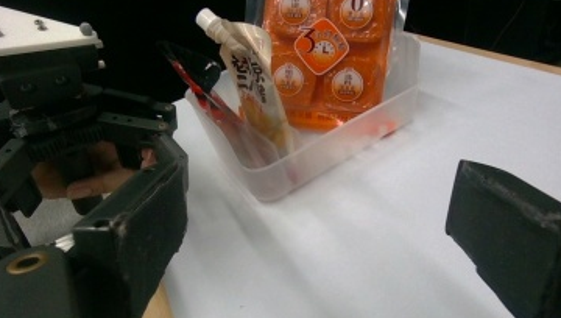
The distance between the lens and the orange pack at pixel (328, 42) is 379 mm.
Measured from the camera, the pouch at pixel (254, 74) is 290 mm away.
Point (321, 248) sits 284 mm from the camera.
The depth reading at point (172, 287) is 286 mm.
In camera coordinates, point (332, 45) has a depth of 379 mm.
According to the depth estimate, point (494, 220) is 70 mm from the camera.
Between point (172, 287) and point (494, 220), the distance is 273 mm.
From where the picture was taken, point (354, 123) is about 336 mm away.
